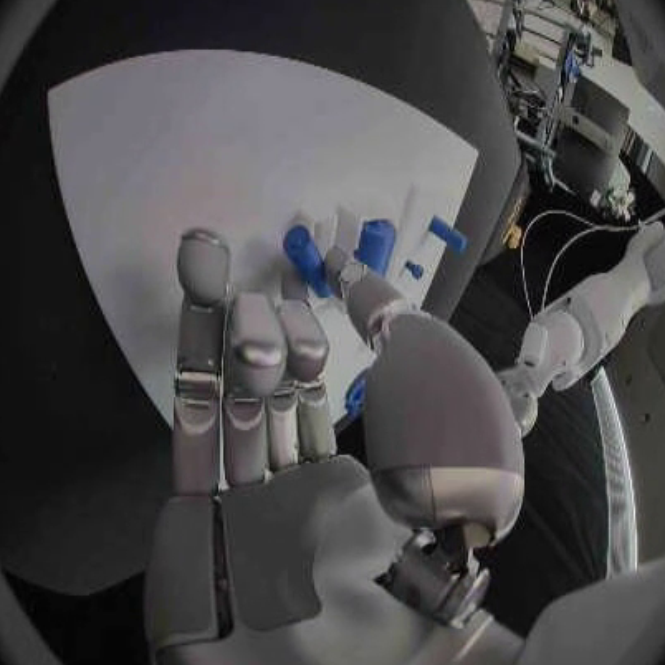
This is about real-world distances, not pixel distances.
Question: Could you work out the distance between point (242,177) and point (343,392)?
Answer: 27.6cm

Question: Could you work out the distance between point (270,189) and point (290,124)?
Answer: 2.9cm

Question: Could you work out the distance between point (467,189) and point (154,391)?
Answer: 39.9cm

